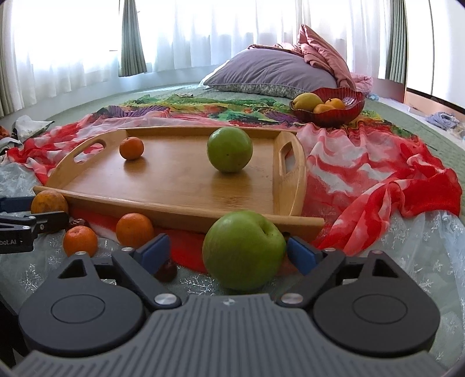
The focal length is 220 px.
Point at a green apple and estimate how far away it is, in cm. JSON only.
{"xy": [230, 149], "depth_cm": 24.7}
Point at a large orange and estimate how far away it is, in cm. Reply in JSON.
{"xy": [49, 202], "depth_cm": 17.5}
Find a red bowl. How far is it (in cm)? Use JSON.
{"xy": [349, 112], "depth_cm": 43.9}
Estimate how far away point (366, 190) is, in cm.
23.7
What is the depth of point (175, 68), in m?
1.604
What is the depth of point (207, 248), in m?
0.119
